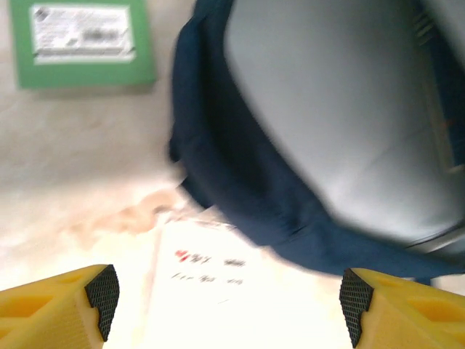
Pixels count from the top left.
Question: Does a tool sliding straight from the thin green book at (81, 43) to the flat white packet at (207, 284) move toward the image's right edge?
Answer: Yes

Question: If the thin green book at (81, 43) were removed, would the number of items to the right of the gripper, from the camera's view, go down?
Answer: No

